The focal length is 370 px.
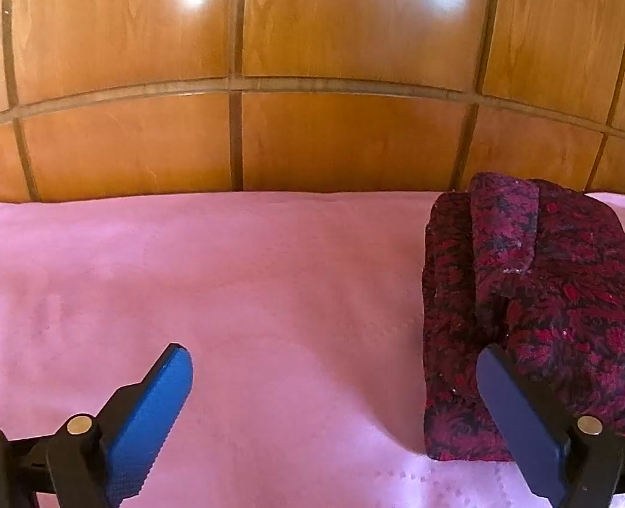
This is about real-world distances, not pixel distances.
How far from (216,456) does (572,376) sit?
0.663ft

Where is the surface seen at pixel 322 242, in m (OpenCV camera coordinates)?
(0.011, -0.012, 0.385)

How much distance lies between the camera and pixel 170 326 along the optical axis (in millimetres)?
281

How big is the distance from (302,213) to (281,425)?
0.266m

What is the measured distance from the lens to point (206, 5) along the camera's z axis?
39.2cm

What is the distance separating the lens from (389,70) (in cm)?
48.9

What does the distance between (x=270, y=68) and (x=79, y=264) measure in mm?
349

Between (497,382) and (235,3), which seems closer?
(497,382)

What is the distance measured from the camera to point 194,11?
0.393 meters

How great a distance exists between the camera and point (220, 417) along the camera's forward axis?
0.221 m

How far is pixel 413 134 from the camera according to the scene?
55.3 centimetres

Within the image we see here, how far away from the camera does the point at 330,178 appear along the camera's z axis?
1.894ft

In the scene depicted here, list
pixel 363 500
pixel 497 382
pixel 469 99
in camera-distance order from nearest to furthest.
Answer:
pixel 497 382
pixel 363 500
pixel 469 99

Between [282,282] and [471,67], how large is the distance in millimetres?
459

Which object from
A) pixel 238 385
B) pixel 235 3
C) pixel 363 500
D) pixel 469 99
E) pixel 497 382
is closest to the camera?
pixel 497 382

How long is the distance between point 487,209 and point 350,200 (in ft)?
0.773

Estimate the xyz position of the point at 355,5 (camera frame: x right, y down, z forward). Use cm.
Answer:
(5.4, -34.3, 42.5)

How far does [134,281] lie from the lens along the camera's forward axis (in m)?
0.321

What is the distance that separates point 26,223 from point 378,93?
543mm

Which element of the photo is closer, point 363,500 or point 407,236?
point 363,500

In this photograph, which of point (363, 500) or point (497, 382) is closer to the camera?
point (497, 382)

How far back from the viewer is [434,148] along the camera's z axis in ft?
1.881

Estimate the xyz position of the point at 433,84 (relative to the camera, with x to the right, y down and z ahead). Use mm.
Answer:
(186, -264, 510)
